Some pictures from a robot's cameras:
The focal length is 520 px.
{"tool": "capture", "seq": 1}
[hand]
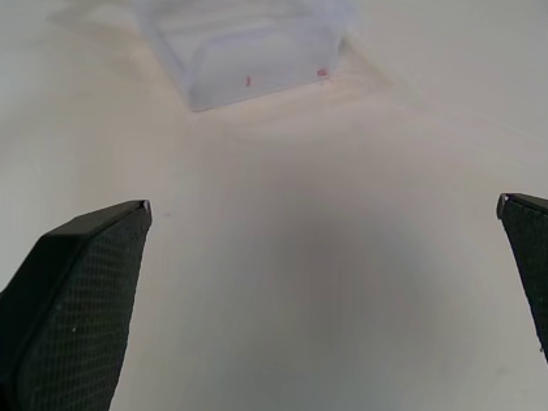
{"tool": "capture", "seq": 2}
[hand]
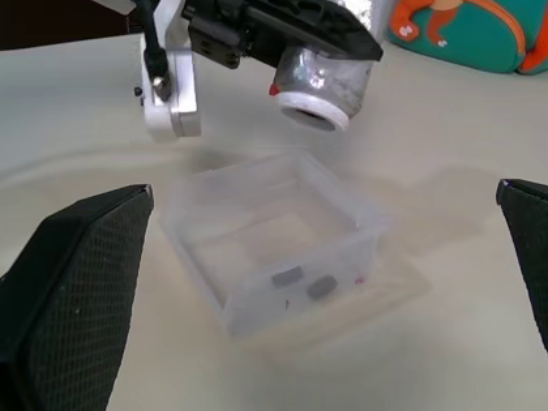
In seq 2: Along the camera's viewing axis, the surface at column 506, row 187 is 3.9 in out.
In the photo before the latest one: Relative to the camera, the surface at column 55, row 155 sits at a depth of 9.5 in.
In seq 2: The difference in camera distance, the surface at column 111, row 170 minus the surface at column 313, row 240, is 2.8 in.
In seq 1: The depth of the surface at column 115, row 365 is 3.3 in.
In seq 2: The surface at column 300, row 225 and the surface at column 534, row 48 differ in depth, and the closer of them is the surface at column 300, row 225.
